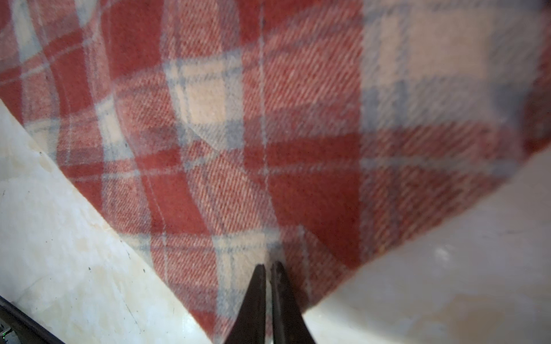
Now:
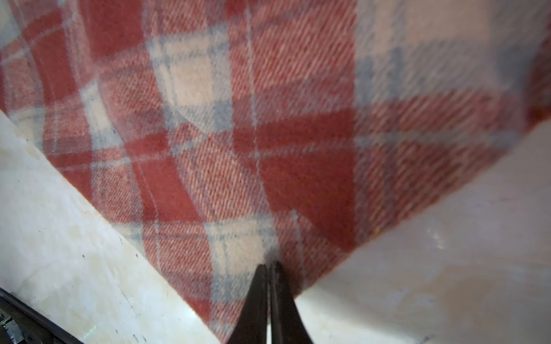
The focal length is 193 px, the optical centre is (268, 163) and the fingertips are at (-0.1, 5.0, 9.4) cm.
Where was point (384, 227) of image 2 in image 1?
[388, 246]
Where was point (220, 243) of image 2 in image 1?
[228, 256]
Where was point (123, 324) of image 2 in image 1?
[126, 339]
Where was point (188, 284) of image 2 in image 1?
[194, 296]
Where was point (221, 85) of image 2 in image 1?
[233, 106]
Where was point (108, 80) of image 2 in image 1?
[124, 97]
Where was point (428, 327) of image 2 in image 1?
out of view
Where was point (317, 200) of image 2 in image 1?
[324, 217]
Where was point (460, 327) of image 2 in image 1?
out of view
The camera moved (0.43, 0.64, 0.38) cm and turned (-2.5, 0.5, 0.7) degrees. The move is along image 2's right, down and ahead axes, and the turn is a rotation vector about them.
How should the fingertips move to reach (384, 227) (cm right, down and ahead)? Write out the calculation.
Match in image 1: (388, 246)
Lens distortion: small, but non-square pixels can throw off triangulation
Depth ≈ 7.8 cm
Right of the camera ≈ 4.7 cm
Down from the camera ≈ 2.4 cm
Offset = (right, down, depth) - fingertips = (4.7, 2.4, 7.8) - (-0.1, 5.0, 9.4) = (4.8, -2.6, -1.6) cm
Between the fingers? no
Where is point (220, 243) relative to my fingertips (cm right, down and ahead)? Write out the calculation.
Match in image 1: (228, 256)
Lens distortion: small
Corrected for the turn = (228, 256) rotated by (2.5, -0.5, -0.7) degrees = (228, 246)
Disparity in x = 228 - 220 = 8 px, too small to triangulate
Depth ≈ 10.9 cm
Right of the camera ≈ -2.7 cm
Down from the camera ≈ 4.2 cm
Offset = (right, down, depth) - fingertips = (-2.7, 4.2, 10.9) - (-0.1, 5.0, 9.4) = (-2.6, -0.8, 1.5) cm
Between the fingers? no
